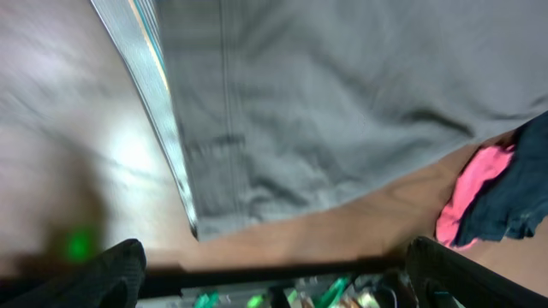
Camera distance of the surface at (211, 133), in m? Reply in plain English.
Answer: The surface at (211, 133) sits 0.218 m from the camera.
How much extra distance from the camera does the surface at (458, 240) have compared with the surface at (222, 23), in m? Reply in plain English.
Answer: The front-to-back separation from the surface at (222, 23) back to the surface at (458, 240) is 0.361 m.
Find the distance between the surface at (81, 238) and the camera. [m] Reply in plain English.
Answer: The depth at the surface at (81, 238) is 0.229 m.
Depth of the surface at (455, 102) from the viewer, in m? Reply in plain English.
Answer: The camera sees the surface at (455, 102) at a depth of 0.325 m.
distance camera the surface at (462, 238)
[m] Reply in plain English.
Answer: From the viewpoint of this photo, the surface at (462, 238) is 0.531 m away.
